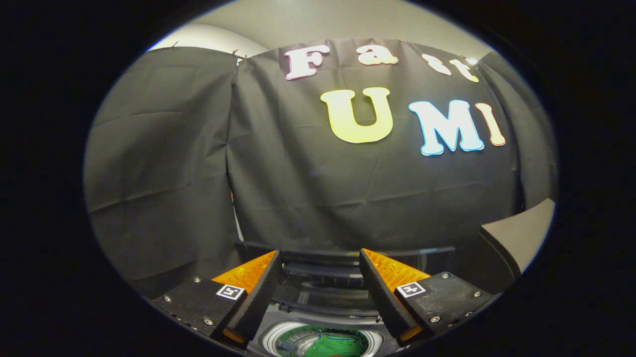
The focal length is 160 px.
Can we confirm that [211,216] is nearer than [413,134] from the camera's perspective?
Yes

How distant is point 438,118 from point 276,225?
939 mm

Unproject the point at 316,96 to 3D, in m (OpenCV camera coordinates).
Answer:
(-0.030, -0.455, 0.658)

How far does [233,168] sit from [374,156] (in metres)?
0.61

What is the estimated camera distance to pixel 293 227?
657 mm

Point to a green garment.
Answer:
[334, 345]

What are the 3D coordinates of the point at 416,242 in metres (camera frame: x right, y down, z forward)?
(0.427, 0.323, 0.587)

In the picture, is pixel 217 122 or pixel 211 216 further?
pixel 217 122

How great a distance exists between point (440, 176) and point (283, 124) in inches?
29.52

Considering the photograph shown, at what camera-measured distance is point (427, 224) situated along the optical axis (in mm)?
580

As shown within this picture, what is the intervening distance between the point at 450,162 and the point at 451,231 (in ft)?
1.25

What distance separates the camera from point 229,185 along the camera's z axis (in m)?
0.63

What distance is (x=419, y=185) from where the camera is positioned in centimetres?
59.7

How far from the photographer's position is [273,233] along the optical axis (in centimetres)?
64.2

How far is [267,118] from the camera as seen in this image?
648 mm

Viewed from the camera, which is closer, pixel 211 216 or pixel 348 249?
pixel 211 216

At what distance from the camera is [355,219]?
641 mm

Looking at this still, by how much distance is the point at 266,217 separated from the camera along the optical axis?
64.2 centimetres
